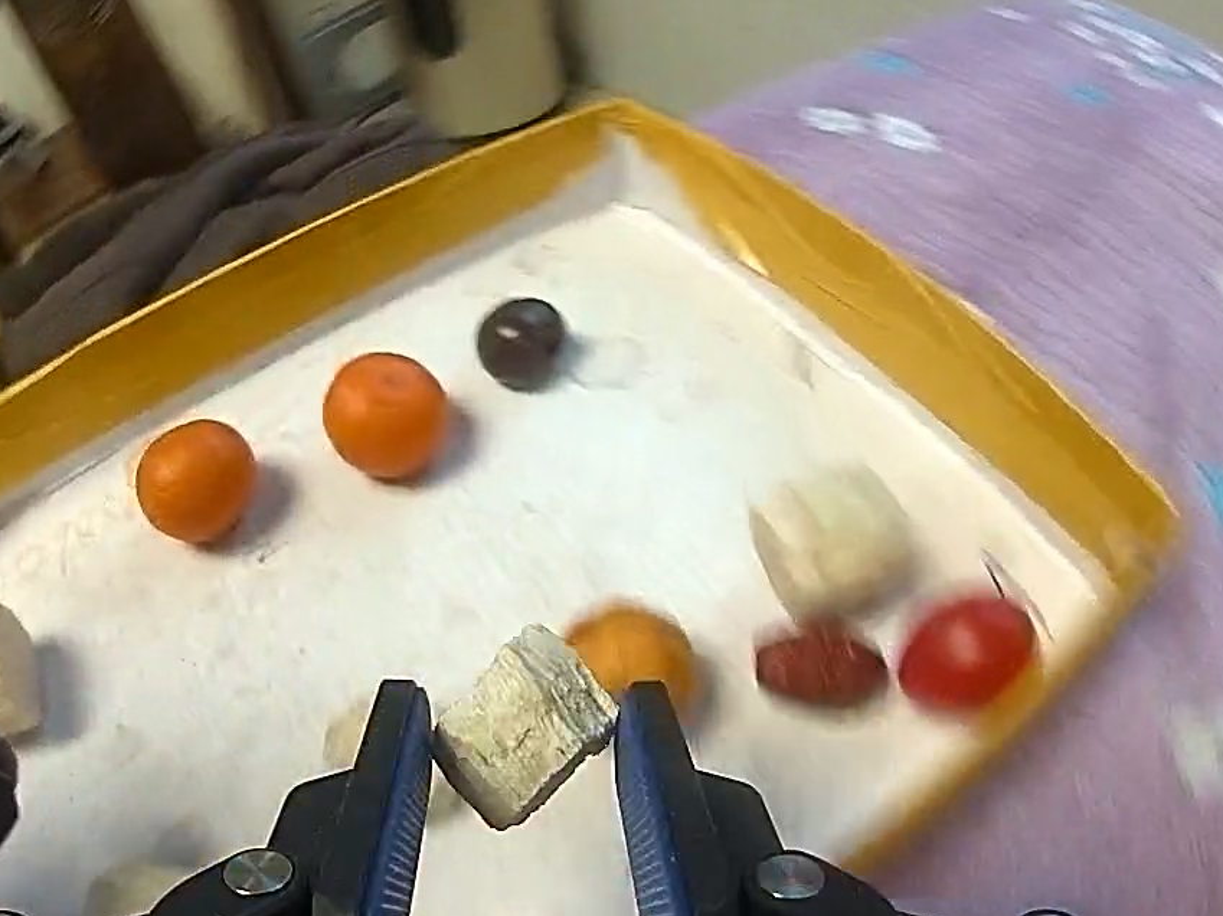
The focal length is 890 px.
[request] If the hand sits mid-frame, which side of it, right or left, has less room to spare because of the small red fruit located at [967, 648]?
[reply] Right.
[request] Which direction should the small red fruit located at [967, 648] be nudged, right or left, to bring it sideways toward the pale rough chunk in the picture?
[reply] Left.
